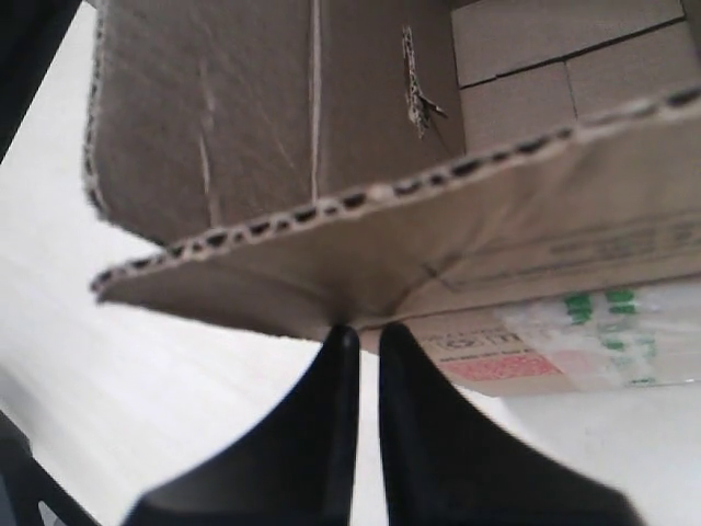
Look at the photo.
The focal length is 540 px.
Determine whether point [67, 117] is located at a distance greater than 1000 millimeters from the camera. No.
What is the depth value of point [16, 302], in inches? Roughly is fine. Somewhere near 20 inches.
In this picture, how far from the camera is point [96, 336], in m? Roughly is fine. I'd estimate 0.45 meters.
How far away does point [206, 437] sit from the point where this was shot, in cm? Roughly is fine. The depth is 37 centimeters.
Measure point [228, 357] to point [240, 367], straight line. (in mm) Roughly 13 millimeters.
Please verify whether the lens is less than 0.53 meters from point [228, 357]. Yes.
